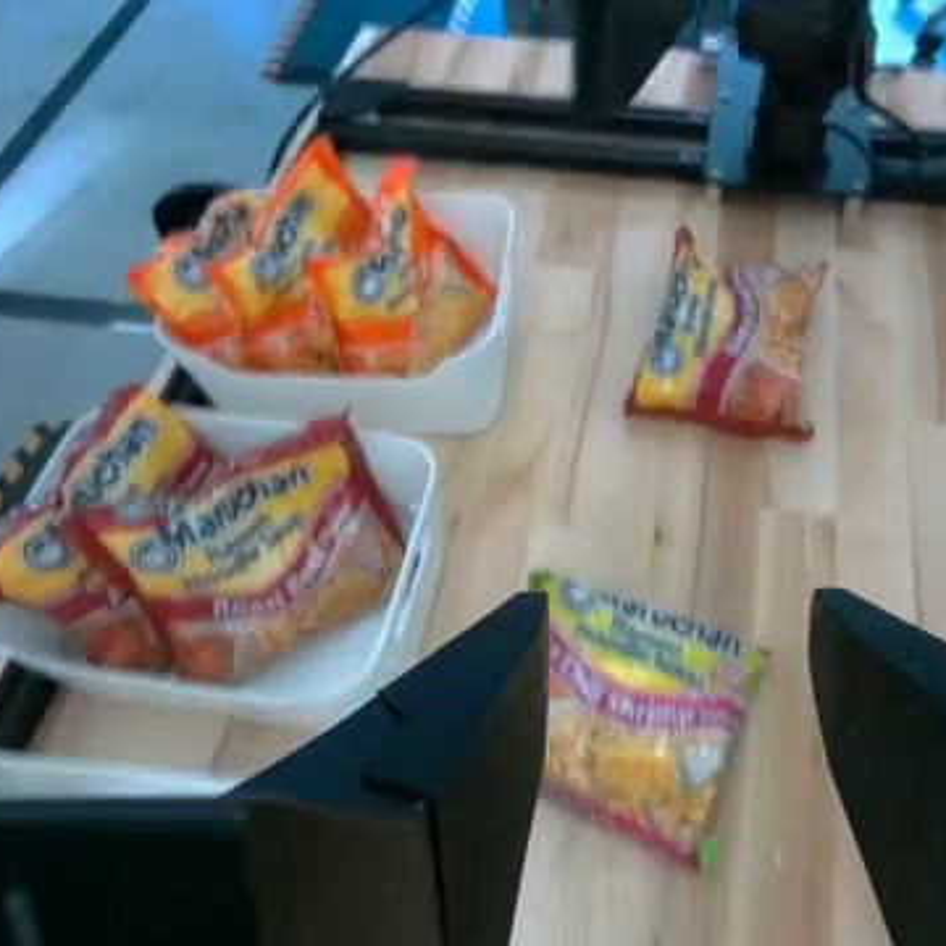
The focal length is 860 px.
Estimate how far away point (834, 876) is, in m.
0.392
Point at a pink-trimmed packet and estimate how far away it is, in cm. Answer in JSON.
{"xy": [645, 710], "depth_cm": 40.7}
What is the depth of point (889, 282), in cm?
61.4
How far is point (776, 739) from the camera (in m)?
0.429
